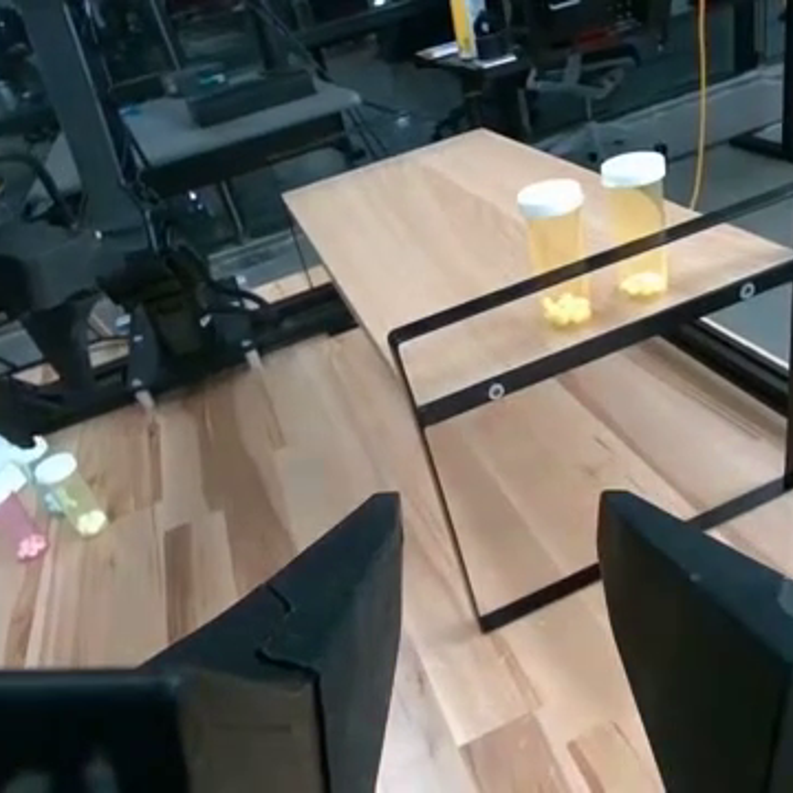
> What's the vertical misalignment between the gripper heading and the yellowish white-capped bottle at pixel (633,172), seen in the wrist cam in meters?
Up by 0.038m
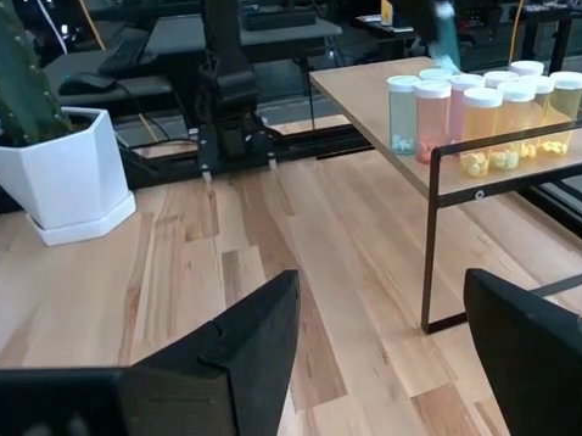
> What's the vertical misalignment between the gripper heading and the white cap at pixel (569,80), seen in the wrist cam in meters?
Up by 0.048m
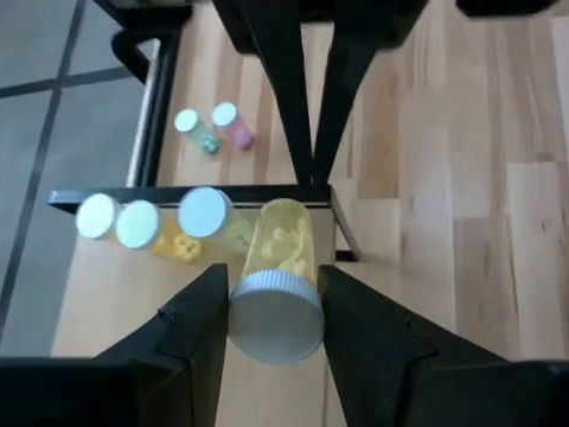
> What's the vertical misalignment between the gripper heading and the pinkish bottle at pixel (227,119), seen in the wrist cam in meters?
Up by 0.016m
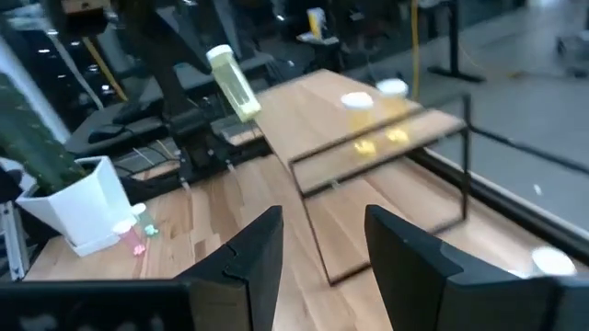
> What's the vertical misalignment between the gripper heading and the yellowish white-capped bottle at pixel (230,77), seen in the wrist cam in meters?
Up by 0.037m
